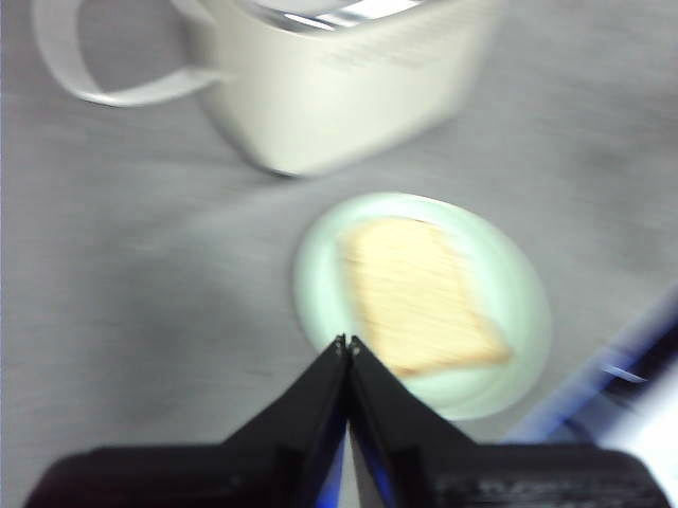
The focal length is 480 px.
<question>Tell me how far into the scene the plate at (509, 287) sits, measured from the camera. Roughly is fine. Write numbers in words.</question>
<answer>Forty-four centimetres</answer>
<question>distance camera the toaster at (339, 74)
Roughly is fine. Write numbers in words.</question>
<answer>Thirty-six centimetres</answer>
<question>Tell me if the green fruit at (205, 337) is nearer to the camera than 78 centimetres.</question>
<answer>Not in this picture</answer>
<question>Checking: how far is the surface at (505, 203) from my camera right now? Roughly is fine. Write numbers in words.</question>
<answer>Fifty centimetres</answer>
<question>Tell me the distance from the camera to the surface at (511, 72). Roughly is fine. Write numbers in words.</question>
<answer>Sixty centimetres</answer>
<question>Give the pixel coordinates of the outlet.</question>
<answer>No outlet in this image</answer>
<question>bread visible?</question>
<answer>Yes</answer>
